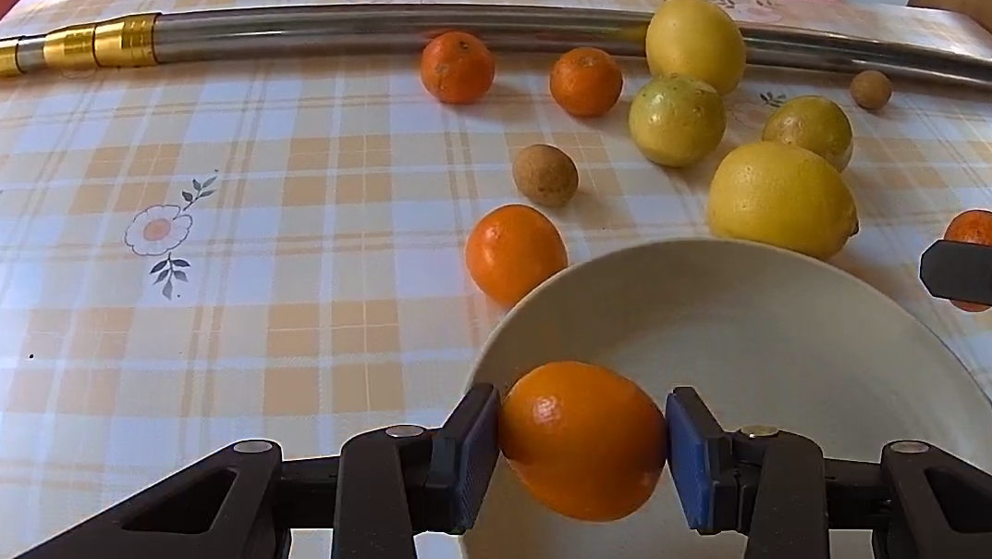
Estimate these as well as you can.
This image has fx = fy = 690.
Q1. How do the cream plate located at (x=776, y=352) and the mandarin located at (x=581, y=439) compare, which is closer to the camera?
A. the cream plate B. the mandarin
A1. B.

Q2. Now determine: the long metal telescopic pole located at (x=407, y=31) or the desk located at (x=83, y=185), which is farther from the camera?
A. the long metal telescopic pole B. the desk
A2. A.

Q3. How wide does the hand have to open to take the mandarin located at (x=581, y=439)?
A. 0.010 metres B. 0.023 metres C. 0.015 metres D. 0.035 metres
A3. D.

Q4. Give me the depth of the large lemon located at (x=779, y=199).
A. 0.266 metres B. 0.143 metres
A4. A.

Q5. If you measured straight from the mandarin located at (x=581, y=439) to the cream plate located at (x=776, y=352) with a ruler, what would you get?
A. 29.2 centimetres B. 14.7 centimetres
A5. B.

